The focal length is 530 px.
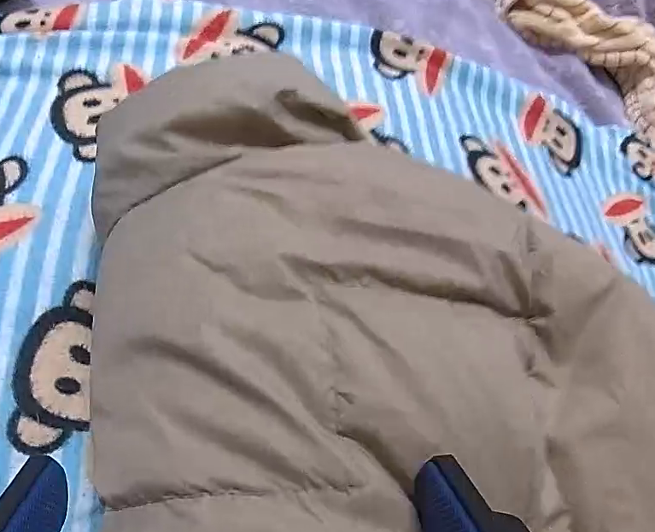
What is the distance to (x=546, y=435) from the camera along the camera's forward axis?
0.443ft

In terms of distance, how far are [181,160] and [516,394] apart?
0.13m

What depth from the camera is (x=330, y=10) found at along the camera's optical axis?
17.31 inches

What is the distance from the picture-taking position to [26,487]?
0.08 metres

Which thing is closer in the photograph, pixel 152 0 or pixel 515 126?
pixel 152 0

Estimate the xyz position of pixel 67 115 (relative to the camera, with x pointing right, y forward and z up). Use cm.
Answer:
(-15.3, 28.1, 9.5)

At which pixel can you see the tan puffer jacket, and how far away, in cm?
[320, 384], 12.7 cm

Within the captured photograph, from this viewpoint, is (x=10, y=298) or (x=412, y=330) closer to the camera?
(x=412, y=330)

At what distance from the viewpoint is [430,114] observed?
1.262 feet

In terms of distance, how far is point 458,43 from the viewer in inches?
19.29

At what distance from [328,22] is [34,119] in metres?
0.23

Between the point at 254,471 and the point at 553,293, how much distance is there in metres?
0.10

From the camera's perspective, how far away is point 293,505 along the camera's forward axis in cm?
11.4

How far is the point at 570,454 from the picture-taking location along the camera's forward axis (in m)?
0.13

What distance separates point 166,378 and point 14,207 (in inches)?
6.68

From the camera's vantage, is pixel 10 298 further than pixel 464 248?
Yes

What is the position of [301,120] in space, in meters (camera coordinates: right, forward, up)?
(-0.008, 0.175, 0.049)

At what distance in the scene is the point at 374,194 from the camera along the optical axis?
15.6 centimetres
